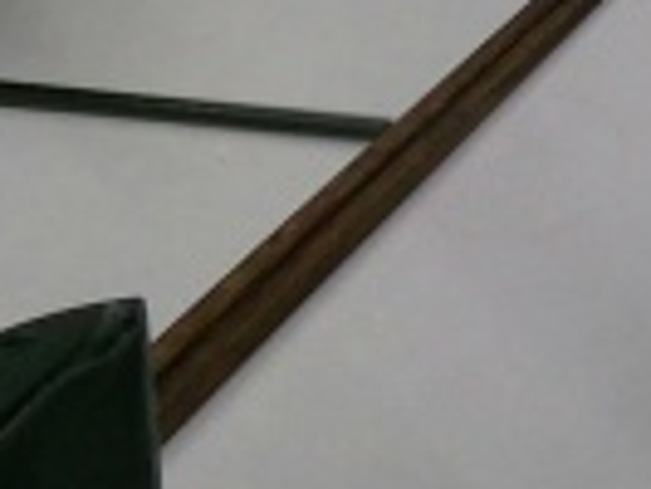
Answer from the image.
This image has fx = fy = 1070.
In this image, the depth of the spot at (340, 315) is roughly 18.2 cm.
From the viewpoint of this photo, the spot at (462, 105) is 20.5 cm away.
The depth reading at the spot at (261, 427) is 17.1 cm.
